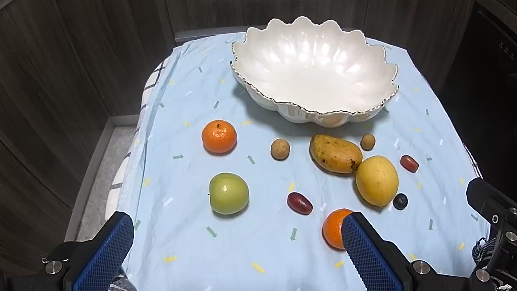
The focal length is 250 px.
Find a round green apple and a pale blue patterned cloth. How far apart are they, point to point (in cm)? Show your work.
Round green apple: pixel (229, 194), depth ≈ 26.8 cm
Pale blue patterned cloth: pixel (240, 274), depth ≈ 24.5 cm
Difference in the image plane ≈ 8.7 cm
Depth difference = 26.8 − 24.5 = 2.3 cm
Distance = √(difference in the image plane² + depth difference²) = √(8.7² + 2.3²) = 9.0 cm
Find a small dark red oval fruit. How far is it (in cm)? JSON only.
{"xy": [299, 203], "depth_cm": 28.1}
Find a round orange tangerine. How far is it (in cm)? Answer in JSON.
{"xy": [219, 137], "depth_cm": 33.1}
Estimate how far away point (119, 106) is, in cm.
94.8
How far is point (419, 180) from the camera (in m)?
0.290
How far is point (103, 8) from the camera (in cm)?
61.8
